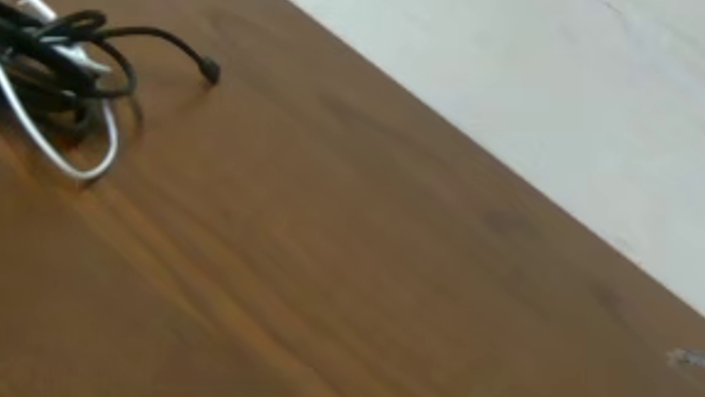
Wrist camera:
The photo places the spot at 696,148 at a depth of 58.6 centimeters.
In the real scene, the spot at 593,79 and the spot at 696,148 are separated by 8.8 centimeters, point to point.
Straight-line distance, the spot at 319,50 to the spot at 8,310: 35.2 centimeters.
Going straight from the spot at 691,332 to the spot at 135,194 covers 41.4 centimeters.
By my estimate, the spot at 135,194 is 36.7 centimeters from the camera.
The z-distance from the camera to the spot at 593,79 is 59.1 centimeters.
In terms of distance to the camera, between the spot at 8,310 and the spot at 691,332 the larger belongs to the spot at 691,332.
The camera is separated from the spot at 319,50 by 58.7 centimeters.
